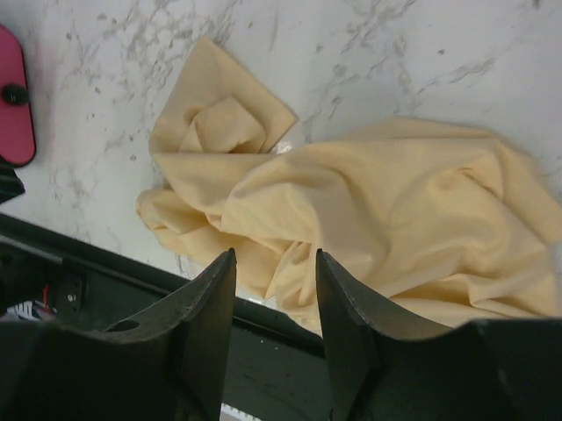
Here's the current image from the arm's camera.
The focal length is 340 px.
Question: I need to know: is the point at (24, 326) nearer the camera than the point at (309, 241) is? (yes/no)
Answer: Yes.

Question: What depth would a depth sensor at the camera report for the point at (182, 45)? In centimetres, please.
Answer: Roughly 40.8 cm.

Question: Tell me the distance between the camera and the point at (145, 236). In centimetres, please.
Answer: Roughly 46.5 cm.

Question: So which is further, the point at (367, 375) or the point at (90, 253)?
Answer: The point at (90, 253).

